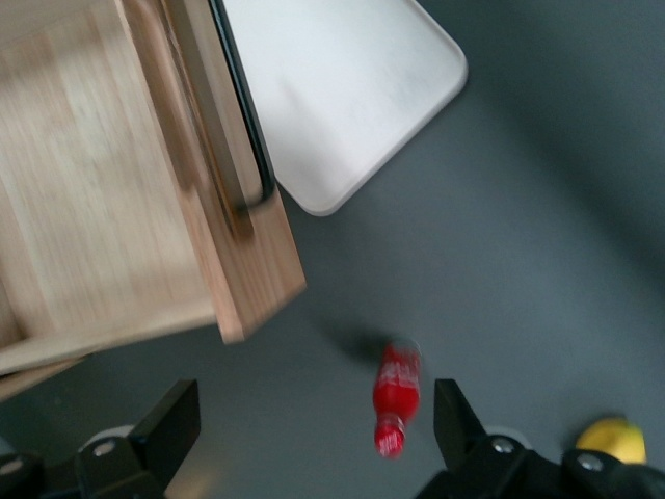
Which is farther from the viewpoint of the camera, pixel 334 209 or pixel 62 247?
pixel 334 209

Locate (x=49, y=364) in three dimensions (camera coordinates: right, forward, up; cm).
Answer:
(-25.3, 34.9, -10.1)

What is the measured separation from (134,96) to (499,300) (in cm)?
45.7

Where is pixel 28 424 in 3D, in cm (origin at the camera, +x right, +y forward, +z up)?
(-57.3, 73.7, -32.5)

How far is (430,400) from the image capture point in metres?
0.554

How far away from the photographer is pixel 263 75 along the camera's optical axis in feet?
1.729

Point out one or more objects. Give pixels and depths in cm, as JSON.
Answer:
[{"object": "bottle", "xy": [396, 400], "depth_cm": 41.0}, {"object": "drawer", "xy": [103, 177], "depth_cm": 34.0}]

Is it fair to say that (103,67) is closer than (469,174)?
Yes

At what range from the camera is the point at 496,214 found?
49.3 cm

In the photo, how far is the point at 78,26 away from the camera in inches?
12.69

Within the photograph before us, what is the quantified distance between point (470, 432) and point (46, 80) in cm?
41.5

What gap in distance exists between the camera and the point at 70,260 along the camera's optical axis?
1.190 feet

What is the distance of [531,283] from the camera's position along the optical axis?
1.633ft

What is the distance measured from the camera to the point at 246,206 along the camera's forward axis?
26.1 cm

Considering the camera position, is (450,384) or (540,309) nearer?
(450,384)

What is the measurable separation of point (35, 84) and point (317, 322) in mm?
409

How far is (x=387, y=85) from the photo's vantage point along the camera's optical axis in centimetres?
49.5

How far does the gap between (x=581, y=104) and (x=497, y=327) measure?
284 millimetres
